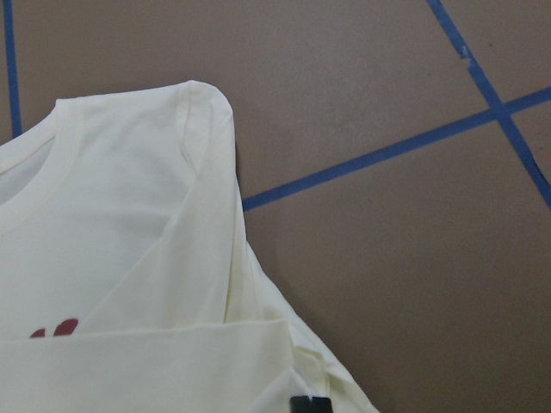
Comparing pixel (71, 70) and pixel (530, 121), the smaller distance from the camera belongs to pixel (530, 121).
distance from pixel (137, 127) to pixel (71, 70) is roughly 12 cm
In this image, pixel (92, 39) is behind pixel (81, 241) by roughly 9 cm.
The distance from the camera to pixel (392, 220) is 29 cm.
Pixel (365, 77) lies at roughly 33 cm from the camera.
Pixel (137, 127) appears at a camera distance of 34 cm.
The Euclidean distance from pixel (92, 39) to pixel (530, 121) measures 40 cm.
